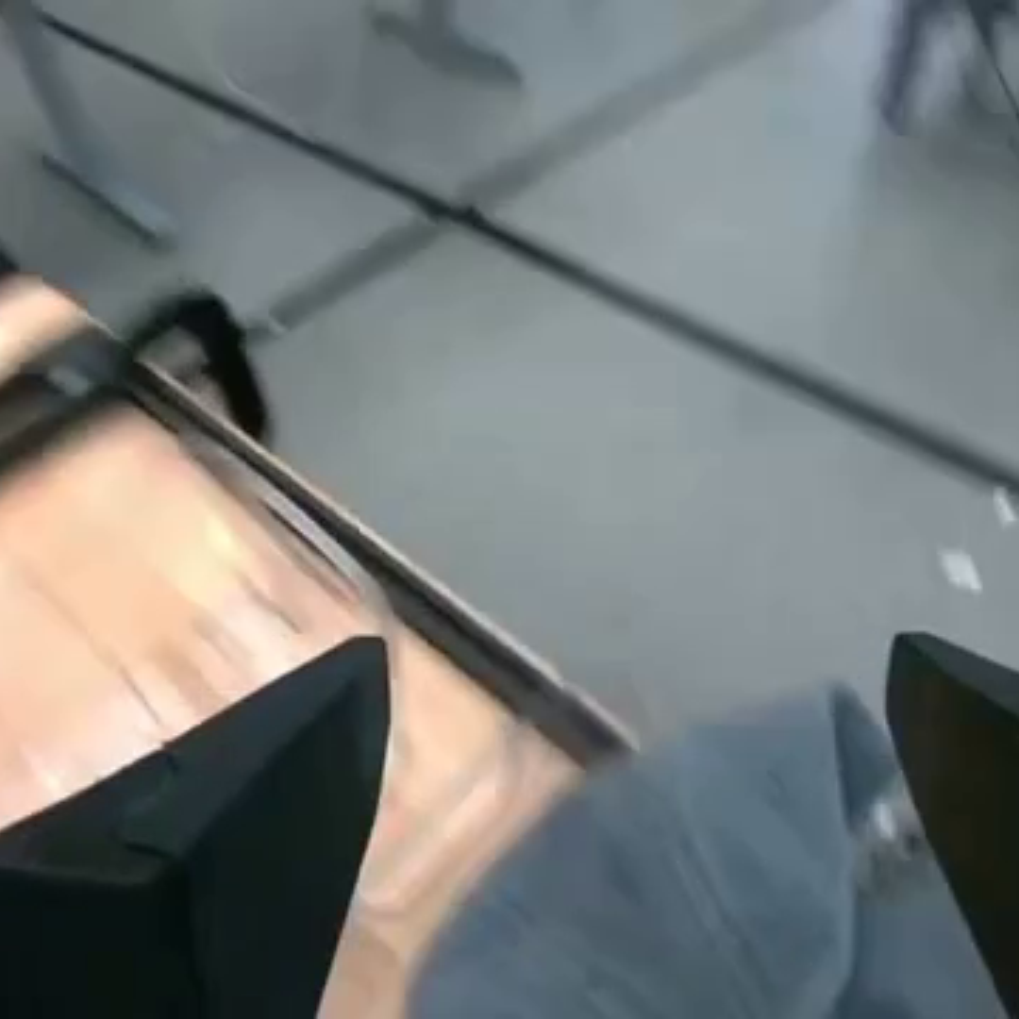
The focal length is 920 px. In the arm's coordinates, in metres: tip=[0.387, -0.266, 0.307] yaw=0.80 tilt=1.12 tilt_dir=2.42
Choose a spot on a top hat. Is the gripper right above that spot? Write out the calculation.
Top hat: pixel (683, 847)
Going straight down, the gripper lands: below the picture
Error right in the picture ≈ 0.014 m
Error up in the picture ≈ 0.040 m
Picture right, in the arm's axes = (cos(yaw), sin(yaw)) = (cos(0.80), sin(0.80)) = (0.697, 0.717)
Picture up, in the arm's axes = (-sin(yaw), cos(yaw)) = (-0.717, 0.697)
Move = error right × picture right + error up × picture up = 0.014 × (0.697, 0.717) + 0.040 × (-0.717, 0.697) = (-0.019, 0.038) m
Goal = tip + move = (0.387, -0.266) + (-0.019, 0.038) = (0.368, -0.228) m
Length of the move = √((-0.019)² + 0.038²) = 0.042 m
Lined up (within 0.02 m)? 0.042 ≥ 0.02, so no
